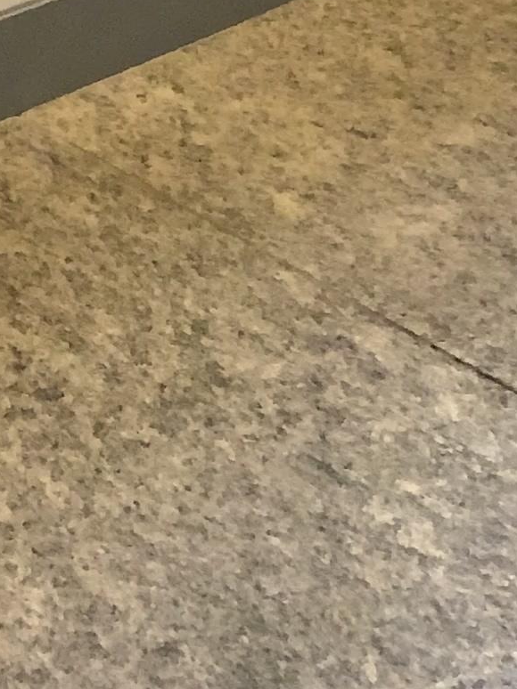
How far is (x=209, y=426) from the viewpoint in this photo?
2.64m

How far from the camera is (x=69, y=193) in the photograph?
10.9ft

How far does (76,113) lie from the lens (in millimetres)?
3652

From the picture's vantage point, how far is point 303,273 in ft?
10.0

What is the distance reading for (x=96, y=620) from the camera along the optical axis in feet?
7.37

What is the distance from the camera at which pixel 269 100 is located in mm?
3709

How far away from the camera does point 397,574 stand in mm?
2327

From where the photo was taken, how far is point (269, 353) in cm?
282
